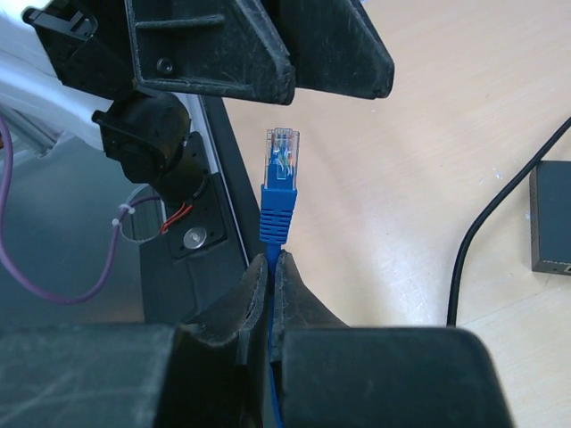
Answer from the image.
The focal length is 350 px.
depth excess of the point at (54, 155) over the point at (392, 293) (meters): 0.304
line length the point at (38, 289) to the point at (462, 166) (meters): 0.528
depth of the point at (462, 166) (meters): 0.361
